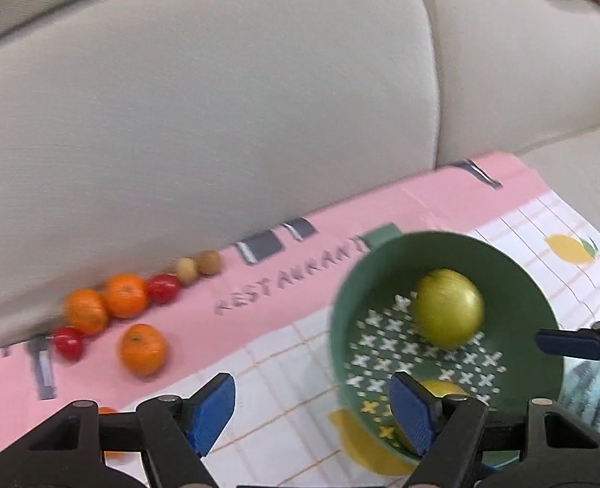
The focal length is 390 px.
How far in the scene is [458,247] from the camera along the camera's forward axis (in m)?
0.32

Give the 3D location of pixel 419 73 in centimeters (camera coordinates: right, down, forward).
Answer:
(14.7, -21.9, 44.4)

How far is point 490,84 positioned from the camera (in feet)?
1.64

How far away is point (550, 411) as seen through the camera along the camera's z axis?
2.99 inches

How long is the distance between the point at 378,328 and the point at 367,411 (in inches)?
2.99

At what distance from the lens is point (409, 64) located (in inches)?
17.04

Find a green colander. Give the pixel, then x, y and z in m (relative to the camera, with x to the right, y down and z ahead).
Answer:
[519,283], at (0.190, 0.031, 0.299)

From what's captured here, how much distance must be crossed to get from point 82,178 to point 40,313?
152mm

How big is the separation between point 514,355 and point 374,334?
0.13 metres

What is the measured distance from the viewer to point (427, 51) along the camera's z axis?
439 millimetres

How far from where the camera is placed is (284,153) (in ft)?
1.34

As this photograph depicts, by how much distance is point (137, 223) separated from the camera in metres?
0.36

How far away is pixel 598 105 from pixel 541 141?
285 mm

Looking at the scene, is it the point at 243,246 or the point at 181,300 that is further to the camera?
the point at 243,246

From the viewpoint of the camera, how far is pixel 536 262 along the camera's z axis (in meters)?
0.38

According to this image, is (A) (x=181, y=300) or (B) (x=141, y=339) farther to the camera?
(A) (x=181, y=300)

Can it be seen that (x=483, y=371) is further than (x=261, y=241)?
No

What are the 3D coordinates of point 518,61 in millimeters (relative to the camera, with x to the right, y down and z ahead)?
(346, -306, 508)
